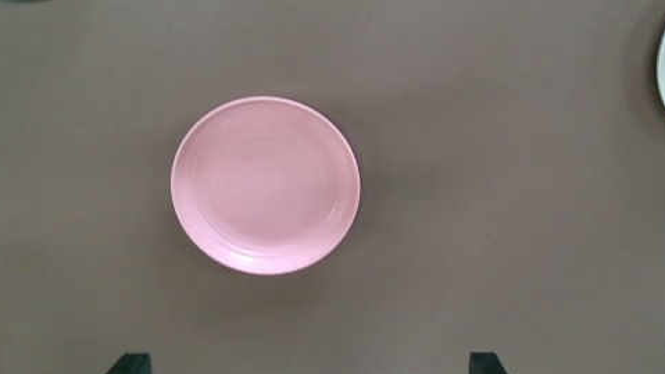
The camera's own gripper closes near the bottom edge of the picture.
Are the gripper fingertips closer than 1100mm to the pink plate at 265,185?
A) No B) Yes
B) Yes
